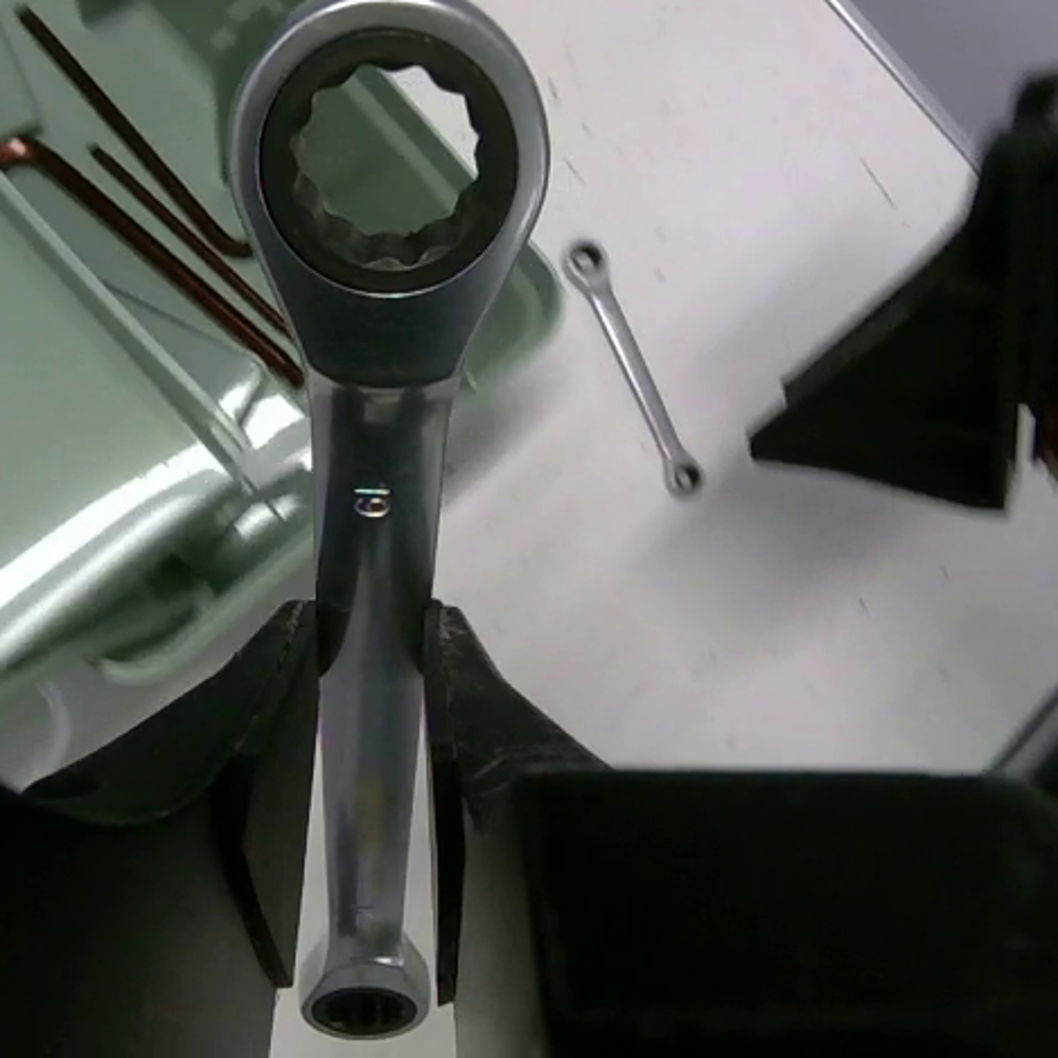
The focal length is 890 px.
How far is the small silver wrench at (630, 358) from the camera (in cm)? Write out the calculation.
Real span ≈ 13.9 cm
Edge pixels: (576, 242), (694, 493)
Span in pixels = √((694 - 576)² + (493 - 242)²) = 277 px
Distance = focal length · real span / span in pixels = 890 · 13.9 / 277 = 44.7 cm
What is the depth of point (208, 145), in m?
0.416
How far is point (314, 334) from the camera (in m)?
0.112
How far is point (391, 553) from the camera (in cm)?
13.1
